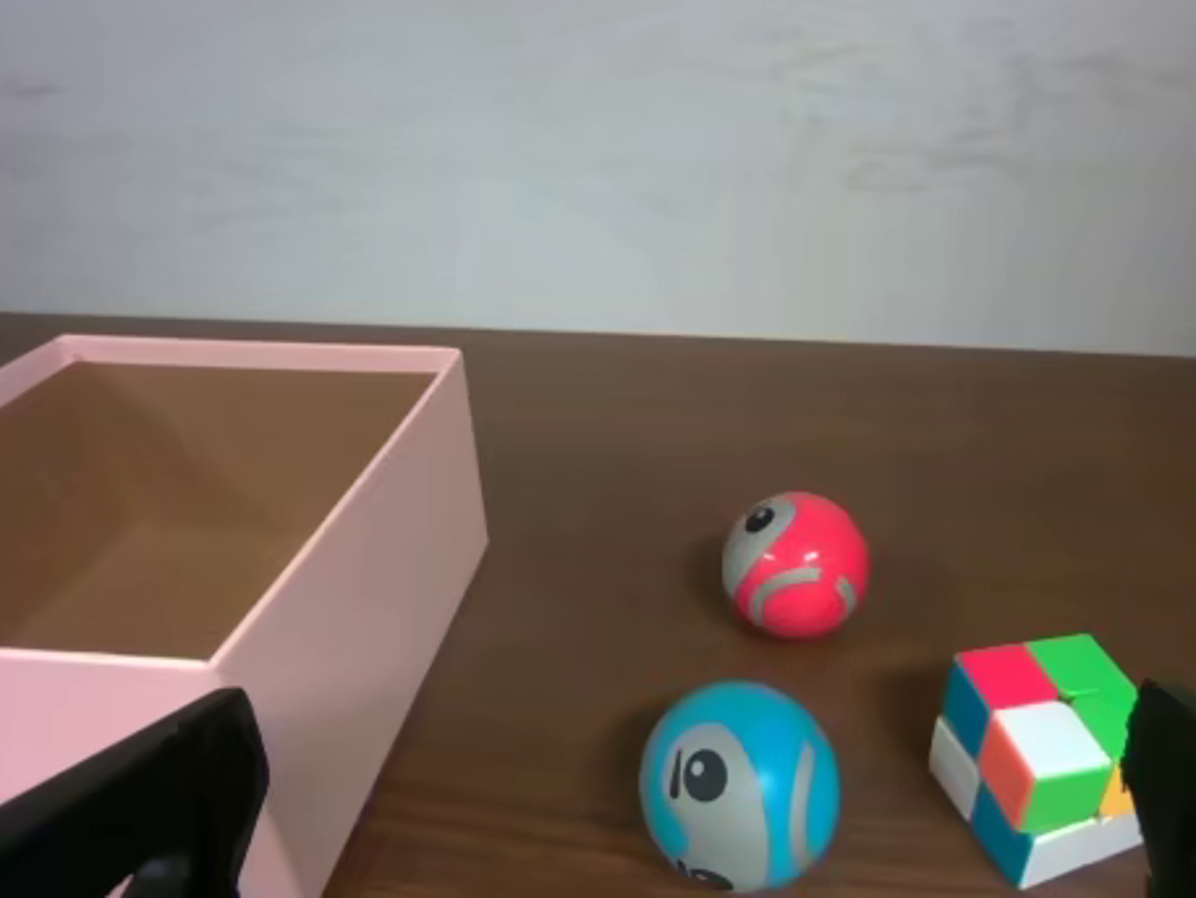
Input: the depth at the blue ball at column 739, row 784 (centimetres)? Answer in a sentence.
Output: Relative to the camera, the blue ball at column 739, row 784 sits at a depth of 23.2 cm.
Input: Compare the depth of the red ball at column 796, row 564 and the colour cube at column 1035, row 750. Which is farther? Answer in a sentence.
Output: Of the red ball at column 796, row 564 and the colour cube at column 1035, row 750, the camera is farther from the red ball.
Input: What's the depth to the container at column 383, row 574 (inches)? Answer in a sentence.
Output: The container at column 383, row 574 sits 11.4 in from the camera.
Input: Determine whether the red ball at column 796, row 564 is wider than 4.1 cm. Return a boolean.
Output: True
